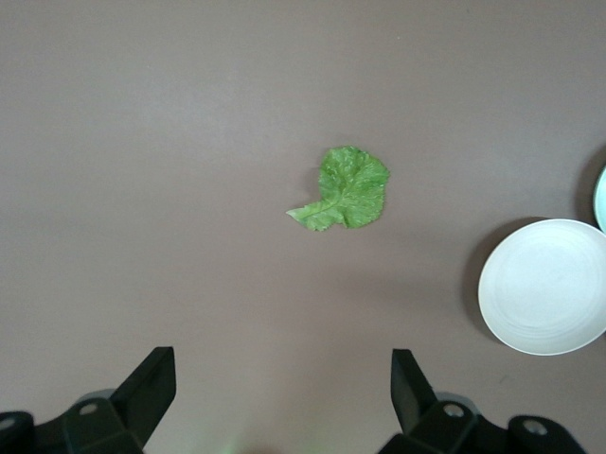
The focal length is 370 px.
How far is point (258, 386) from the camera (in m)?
0.661
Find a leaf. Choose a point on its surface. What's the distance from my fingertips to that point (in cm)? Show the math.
Where the fingertips would meet: pixel (283, 369), depth ≈ 16.4 cm
Leaf: pixel (354, 177), depth ≈ 57.6 cm
Ahead = object depth - fingertip depth = 57.6 - 16.4 = 41.2 cm
Right of the fingertips ≈ 8.6 cm
Down from the fingertips ≈ -14.7 cm
Total distance = sqrt(ahead^2 + right^2 + down^2) = sqrt(41.2^2 + 8.6^2 + (-14.7)^2) = 44.6 cm
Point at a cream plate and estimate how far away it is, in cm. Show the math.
Position in the image: (542, 292)
Edges: (542, 220), (542, 354)
Apparent span = 354 - 220 = 134 px
Actual span ≈ 22.1 cm
Depth = focal length * actual span / apparent span = 370 * 22.1 / 134 = 61.0 cm
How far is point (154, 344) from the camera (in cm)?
65.8
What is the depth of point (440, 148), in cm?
57.5
